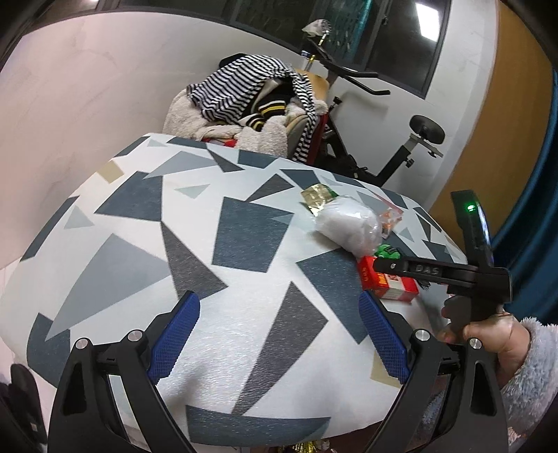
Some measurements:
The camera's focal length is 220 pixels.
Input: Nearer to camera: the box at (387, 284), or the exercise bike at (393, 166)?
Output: The box
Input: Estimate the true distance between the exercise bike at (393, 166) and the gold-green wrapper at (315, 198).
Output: 0.829m
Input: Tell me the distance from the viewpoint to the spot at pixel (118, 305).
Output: 0.152m
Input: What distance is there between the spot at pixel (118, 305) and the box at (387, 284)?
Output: 0.307m
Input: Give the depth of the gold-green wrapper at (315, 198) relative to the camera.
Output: 0.375m
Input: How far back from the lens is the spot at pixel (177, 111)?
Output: 0.717m
